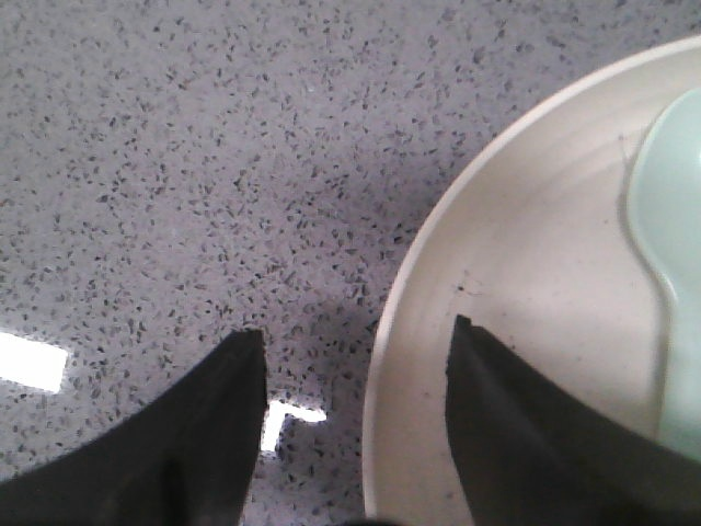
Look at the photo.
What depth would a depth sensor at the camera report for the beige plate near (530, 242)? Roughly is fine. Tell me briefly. Somewhere near 16 cm.
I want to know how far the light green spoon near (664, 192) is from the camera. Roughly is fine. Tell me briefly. Close to 15 cm.
